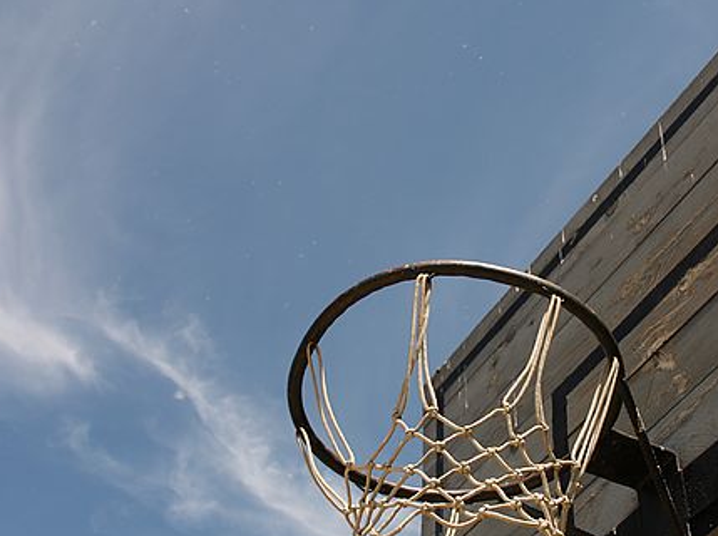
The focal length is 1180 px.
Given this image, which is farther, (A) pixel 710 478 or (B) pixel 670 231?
(B) pixel 670 231

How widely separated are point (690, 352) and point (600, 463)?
14.4 inches

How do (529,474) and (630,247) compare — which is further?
(630,247)

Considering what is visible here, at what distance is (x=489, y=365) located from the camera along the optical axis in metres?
3.89

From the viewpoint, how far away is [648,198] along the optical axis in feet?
11.3

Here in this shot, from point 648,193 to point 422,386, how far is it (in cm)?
100

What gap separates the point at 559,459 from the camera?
312cm

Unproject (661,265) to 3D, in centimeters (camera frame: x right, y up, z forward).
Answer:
(84, 1, 323)

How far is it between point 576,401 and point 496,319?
81 cm

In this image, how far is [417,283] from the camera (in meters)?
2.95

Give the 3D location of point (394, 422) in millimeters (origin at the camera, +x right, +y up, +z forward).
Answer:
(88, -387, 2913)

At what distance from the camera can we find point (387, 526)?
290cm

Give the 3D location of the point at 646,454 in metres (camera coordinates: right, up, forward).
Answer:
(0.71, -0.46, 2.83)

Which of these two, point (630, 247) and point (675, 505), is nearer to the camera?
point (675, 505)

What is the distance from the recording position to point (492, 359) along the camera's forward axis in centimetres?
389

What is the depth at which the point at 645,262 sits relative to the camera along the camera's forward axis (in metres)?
3.31

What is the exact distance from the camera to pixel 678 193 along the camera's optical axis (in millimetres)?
3314

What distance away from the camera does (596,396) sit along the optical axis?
305 centimetres

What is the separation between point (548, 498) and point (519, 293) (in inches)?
48.7

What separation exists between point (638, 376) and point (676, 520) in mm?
493

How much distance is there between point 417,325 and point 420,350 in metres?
0.06
